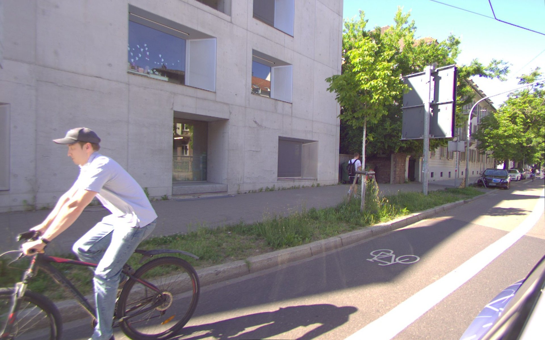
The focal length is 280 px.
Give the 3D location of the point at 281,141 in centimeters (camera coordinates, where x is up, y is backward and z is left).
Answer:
(125, -1431, -64)

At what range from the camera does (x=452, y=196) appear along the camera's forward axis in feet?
43.2

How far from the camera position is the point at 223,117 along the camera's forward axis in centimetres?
1156

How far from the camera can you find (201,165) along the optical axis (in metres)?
12.8

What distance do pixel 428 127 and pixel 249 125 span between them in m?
8.21

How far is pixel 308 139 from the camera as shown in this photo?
609 inches

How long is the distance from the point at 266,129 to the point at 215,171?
3.01m

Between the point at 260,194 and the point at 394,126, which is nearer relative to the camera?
the point at 260,194

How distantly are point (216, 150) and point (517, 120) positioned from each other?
112ft

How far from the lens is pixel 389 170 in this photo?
827 inches

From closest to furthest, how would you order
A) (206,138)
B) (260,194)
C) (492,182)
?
(260,194) < (206,138) < (492,182)

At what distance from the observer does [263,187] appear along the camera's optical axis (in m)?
13.2

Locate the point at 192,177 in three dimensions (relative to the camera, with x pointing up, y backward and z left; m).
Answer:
(-0.47, -12.37, 3.35)

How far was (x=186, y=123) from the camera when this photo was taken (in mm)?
14521

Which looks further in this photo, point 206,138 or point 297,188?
point 297,188

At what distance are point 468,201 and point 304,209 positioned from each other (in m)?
9.02

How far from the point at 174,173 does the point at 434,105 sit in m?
12.3

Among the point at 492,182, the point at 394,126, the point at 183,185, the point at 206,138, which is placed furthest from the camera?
the point at 492,182

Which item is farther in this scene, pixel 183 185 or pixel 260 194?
pixel 260 194

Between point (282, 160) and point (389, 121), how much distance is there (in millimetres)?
8307

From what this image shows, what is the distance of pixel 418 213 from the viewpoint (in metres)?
8.34

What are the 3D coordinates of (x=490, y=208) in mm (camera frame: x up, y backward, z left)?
(-1505, -10646, -8376)

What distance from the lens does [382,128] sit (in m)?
17.7
